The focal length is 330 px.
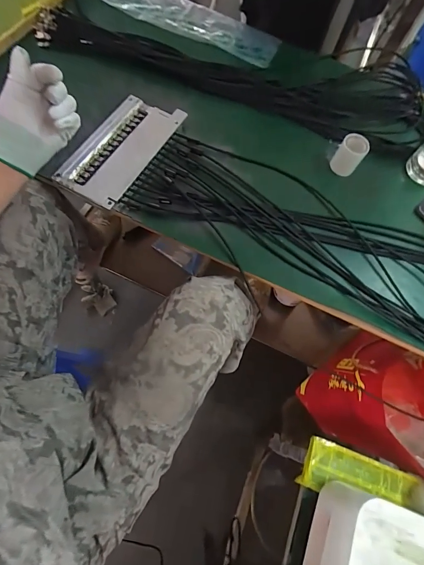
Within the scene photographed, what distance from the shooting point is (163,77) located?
23.83 inches

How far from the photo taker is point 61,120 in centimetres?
41.9

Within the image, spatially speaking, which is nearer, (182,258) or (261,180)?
(261,180)

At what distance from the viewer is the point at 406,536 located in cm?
41.0

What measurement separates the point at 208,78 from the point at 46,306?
1.605 feet

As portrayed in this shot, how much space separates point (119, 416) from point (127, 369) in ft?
0.193

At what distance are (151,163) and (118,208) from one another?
0.088 metres

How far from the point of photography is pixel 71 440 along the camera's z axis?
404mm

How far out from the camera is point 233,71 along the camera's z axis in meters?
0.579

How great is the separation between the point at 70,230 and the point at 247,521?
88.4 centimetres

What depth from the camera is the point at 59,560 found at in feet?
0.713

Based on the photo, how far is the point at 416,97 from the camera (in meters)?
0.610

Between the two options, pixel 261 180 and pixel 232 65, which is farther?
pixel 232 65

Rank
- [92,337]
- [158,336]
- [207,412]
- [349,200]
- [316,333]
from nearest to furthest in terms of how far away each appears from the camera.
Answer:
[158,336]
[349,200]
[316,333]
[207,412]
[92,337]

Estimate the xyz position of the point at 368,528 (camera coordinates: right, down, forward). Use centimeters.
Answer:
(19.6, 30.9, 40.9)

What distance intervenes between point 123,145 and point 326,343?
71.8 cm

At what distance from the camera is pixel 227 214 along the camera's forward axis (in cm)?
49.8

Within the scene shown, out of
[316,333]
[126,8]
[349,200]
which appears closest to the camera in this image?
[349,200]

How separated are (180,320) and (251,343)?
619mm

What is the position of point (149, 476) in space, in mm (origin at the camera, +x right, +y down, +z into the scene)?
(-83, 257, 432)

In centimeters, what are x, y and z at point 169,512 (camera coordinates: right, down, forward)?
(-11.7, 63.9, 90.2)

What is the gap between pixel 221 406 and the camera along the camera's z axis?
3.326ft

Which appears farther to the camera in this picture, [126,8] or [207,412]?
[207,412]
